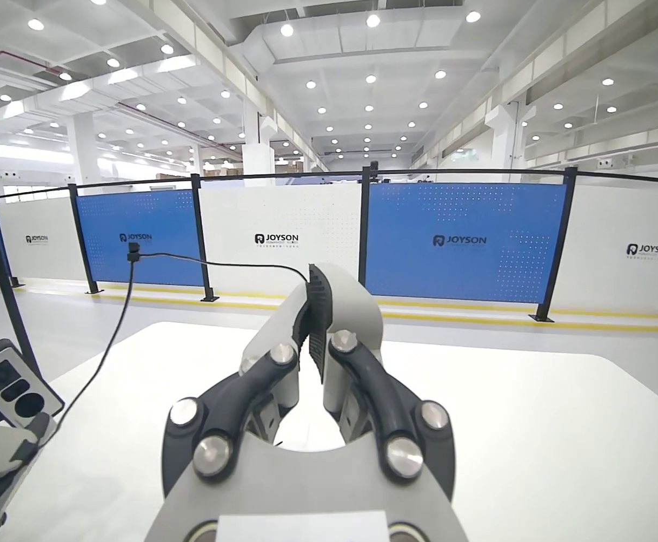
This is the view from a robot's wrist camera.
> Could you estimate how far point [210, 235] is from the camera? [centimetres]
232
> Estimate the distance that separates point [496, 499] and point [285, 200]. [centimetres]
215
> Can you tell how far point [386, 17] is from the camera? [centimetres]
337
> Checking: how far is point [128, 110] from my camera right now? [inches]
168
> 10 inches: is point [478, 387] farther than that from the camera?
yes
